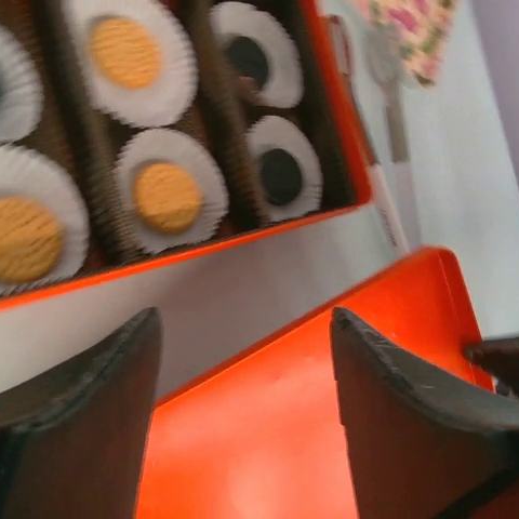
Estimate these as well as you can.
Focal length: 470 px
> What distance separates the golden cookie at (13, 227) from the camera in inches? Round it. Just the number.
10
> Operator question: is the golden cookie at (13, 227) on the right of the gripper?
no
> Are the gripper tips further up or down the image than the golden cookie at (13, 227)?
down
